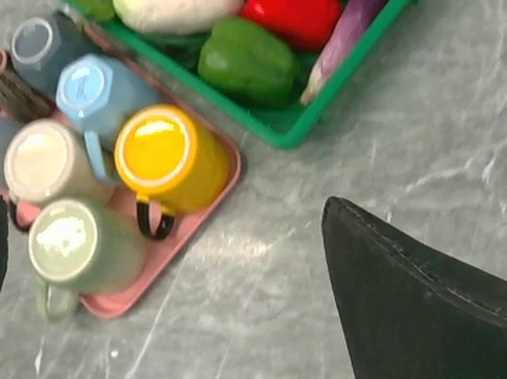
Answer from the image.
Question: If the camera turned toward the light blue mug near column 100, row 90 and badly overshot, from which edge of the view would the light blue mug near column 100, row 90 leave, right or left?
Answer: right

Question: Compared with panning left, does panning the camera right carry less or more chance of the light blue mug near column 100, row 90 blocking the middle of the view?
Answer: less

